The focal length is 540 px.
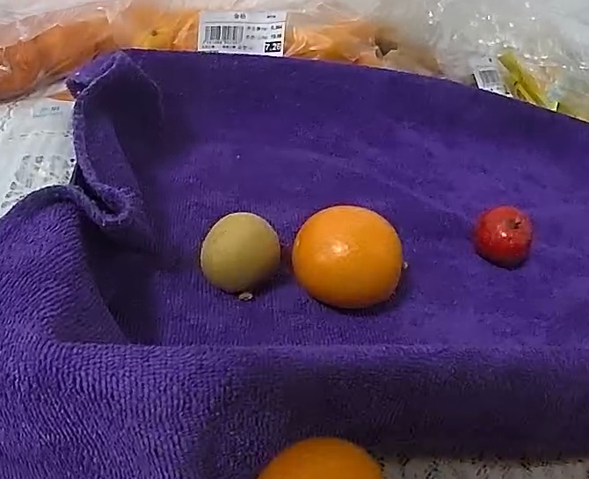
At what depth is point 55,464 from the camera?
104mm

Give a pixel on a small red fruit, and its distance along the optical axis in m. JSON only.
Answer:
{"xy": [502, 235], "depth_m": 0.205}

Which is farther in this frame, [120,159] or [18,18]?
[18,18]

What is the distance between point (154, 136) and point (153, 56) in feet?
0.177

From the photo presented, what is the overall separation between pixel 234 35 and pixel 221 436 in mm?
283

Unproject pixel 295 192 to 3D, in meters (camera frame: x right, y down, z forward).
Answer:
(0.000, -0.020, 0.228)

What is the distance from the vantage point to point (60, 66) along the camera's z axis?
31.1 cm

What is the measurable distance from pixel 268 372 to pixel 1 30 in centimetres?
25.3

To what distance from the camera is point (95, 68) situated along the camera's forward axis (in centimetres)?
22.8

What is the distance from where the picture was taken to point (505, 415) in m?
0.127

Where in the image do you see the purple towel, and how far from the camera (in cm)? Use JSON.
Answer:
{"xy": [412, 150], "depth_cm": 27.8}

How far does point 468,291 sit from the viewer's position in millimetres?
194

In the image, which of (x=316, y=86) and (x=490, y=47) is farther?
(x=490, y=47)

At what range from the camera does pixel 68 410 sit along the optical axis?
101mm

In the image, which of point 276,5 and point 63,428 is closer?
point 63,428

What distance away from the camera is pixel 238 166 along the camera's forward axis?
0.239 m

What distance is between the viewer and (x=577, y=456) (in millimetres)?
142

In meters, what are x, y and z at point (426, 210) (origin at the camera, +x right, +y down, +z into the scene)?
(0.056, -0.014, 0.227)

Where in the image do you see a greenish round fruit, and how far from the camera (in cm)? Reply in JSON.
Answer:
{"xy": [239, 251], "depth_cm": 16.3}

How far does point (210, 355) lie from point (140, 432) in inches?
0.86
